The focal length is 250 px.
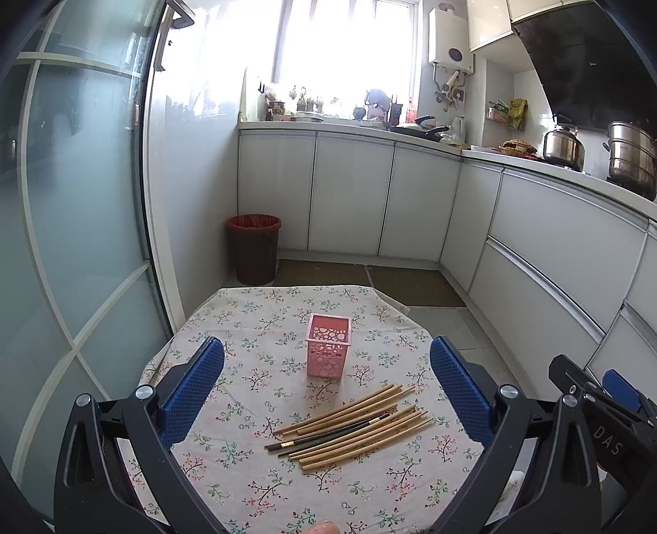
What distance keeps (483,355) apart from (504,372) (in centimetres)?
13.0

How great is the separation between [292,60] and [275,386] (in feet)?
6.694

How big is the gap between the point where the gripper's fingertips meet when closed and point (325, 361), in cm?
34.1

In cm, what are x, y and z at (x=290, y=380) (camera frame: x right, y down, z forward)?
(-8.1, 23.4, 48.9)

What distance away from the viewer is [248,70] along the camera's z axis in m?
0.976

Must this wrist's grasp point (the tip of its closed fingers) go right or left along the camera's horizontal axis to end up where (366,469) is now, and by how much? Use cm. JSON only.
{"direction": "right", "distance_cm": 6.4}

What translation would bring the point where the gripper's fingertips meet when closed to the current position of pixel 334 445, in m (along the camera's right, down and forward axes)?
(0.011, 0.273, 0.232)

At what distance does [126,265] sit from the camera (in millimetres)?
348

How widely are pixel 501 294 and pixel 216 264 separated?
1.250m

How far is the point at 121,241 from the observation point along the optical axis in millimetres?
330

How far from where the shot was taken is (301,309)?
2.280 ft

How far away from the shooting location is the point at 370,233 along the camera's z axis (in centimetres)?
140.3

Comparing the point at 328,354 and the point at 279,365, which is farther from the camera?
the point at 279,365

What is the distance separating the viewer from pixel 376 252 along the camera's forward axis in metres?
1.469

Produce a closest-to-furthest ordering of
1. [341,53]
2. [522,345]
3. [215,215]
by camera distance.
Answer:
[522,345] < [215,215] < [341,53]

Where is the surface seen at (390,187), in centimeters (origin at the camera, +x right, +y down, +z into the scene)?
(32.9, -43.3, 126.9)

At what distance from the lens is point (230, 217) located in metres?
1.200

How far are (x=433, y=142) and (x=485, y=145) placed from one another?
0.559m

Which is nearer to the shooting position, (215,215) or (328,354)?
(328,354)

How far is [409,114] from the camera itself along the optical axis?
1.555m

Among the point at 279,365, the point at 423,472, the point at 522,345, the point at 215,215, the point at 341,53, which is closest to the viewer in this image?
the point at 423,472

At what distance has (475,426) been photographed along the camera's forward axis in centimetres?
6.9

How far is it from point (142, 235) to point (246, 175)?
0.938 metres

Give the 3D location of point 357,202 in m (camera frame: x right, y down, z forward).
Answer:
(0.151, -0.351, 1.314)

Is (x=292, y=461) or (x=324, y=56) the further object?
(x=324, y=56)

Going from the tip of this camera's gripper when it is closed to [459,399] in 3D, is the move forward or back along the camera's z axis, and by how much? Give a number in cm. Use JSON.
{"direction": "back", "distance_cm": 4.7}

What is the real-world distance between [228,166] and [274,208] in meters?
0.348
